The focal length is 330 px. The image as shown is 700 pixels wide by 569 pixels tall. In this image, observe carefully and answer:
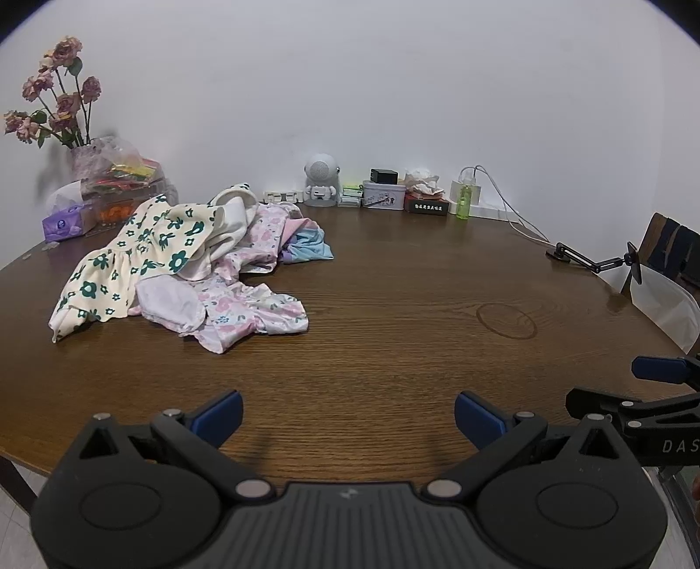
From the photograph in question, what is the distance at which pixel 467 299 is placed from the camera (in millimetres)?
399

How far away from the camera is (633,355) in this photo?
306 mm

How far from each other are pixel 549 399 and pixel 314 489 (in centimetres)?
26.7

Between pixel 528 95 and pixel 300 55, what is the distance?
0.64 m

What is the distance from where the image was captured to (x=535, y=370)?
0.932 ft

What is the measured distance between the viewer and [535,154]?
0.78m

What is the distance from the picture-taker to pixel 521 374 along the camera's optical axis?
0.918ft

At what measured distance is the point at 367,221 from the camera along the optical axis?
0.67 meters

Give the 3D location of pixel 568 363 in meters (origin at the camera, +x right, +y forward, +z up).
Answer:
(0.231, 0.294, -0.047)

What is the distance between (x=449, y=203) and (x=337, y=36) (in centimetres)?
54.0

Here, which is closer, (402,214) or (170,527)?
(170,527)

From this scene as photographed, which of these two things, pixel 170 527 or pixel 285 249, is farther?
pixel 285 249

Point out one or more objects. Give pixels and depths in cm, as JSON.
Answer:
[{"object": "brown tabletop", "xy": [394, 350], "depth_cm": 30.4}]

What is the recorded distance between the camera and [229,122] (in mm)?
698

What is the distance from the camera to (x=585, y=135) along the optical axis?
73.1 centimetres

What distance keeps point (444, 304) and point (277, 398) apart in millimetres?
231

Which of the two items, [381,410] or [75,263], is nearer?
[381,410]

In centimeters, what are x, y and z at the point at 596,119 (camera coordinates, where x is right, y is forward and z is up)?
(80.4, 69.7, 65.4)
